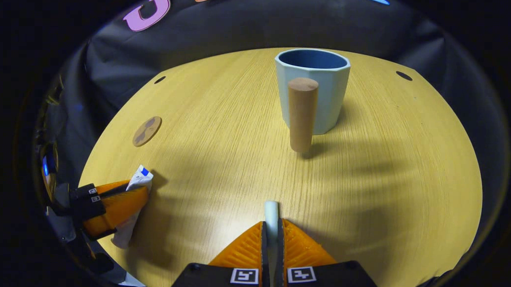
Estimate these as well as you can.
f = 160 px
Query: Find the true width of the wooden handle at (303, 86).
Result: 0.021 m.
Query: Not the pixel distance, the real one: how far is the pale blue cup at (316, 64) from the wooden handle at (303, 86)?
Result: 0.104 m.
